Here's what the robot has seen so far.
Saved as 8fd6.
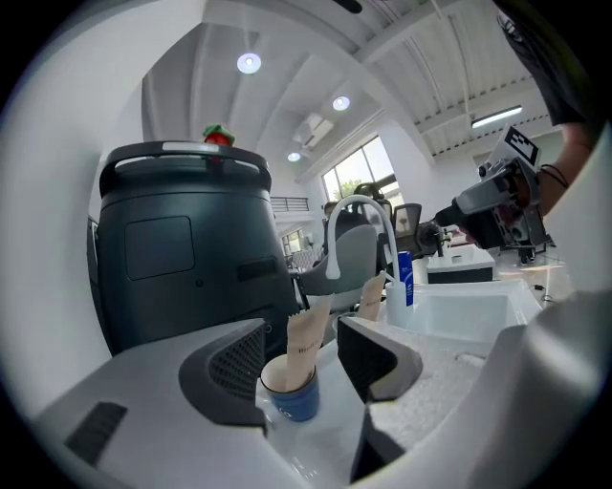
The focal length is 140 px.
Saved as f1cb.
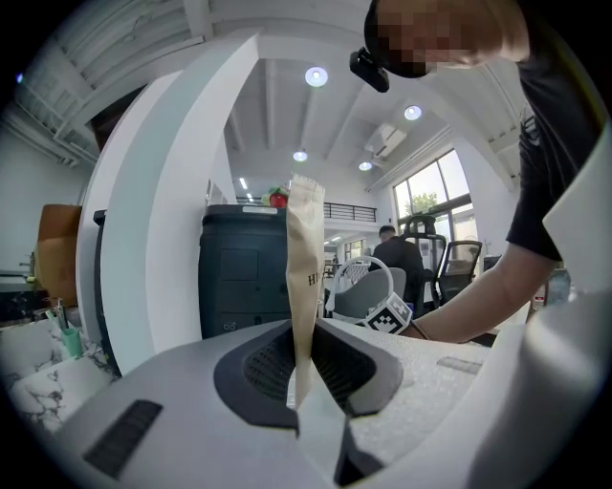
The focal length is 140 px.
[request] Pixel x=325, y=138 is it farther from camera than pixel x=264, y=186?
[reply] no
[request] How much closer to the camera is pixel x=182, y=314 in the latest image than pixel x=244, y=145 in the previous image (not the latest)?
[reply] 4638mm
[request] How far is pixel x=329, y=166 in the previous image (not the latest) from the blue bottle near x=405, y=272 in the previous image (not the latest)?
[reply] 7063mm
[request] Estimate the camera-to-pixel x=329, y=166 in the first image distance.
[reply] 6254mm
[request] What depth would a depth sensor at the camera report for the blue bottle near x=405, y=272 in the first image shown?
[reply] 411mm
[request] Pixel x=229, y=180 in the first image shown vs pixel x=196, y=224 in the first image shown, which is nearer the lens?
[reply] pixel x=196, y=224 in the first image shown
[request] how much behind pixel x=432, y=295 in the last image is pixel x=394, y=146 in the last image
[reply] 3597mm
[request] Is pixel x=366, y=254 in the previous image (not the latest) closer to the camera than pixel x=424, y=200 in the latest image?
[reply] yes
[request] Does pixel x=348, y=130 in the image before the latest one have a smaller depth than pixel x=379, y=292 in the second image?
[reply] no
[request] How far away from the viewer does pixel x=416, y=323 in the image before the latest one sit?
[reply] 331mm
